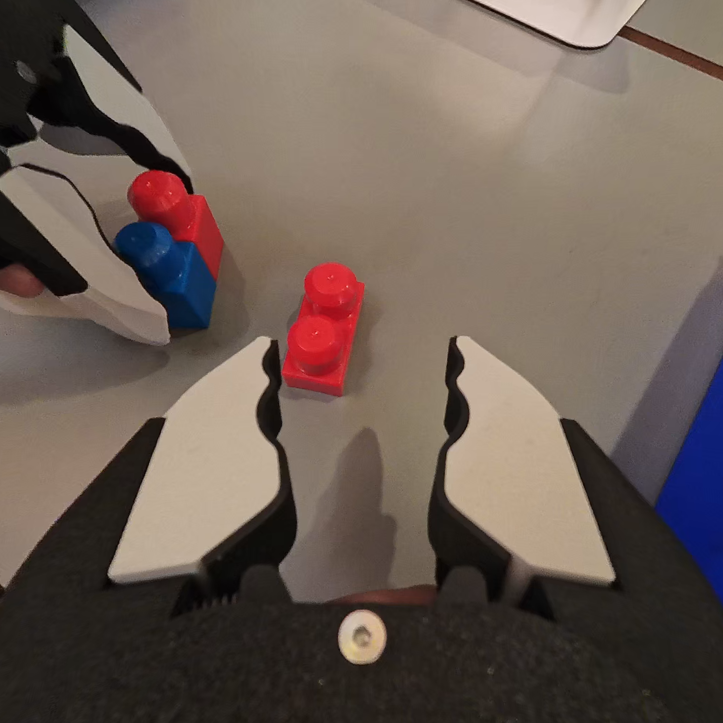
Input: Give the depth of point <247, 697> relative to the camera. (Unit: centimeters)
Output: roughly 4.4 centimeters
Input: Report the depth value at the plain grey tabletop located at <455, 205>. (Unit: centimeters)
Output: roughly 26.9 centimeters
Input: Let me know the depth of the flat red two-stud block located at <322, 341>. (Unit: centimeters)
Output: roughly 18.3 centimeters
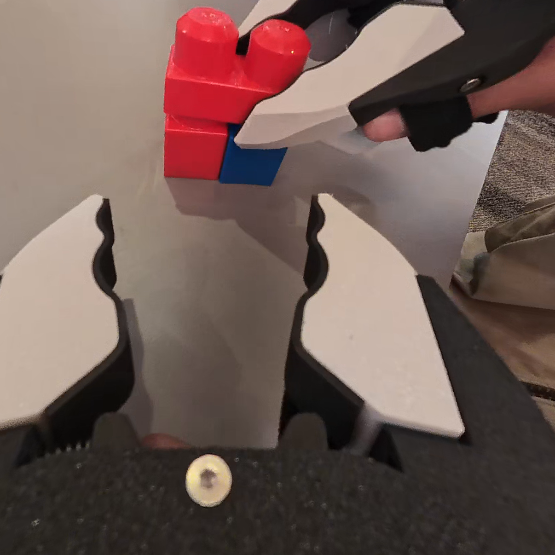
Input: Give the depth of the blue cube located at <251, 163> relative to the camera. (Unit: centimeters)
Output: roughly 19.3 centimeters
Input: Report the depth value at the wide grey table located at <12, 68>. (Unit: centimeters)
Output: roughly 19.4 centimeters
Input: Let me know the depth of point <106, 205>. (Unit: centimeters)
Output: roughly 10.7 centimeters
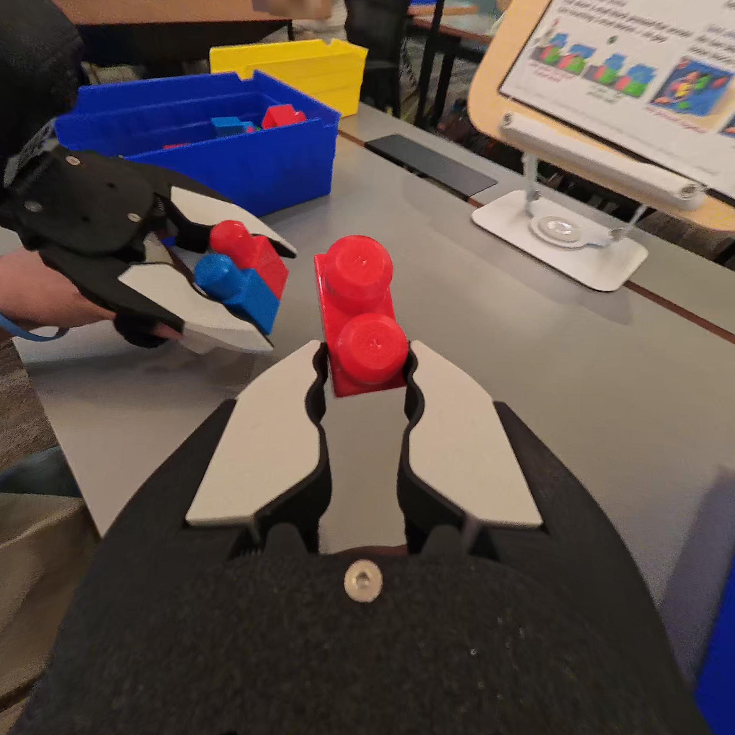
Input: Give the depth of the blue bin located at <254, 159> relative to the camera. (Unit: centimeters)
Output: roughly 36.6 centimeters
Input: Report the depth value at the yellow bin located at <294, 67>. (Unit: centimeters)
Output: roughly 54.2 centimeters
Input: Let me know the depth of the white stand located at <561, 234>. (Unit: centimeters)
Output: roughly 45.1 centimeters
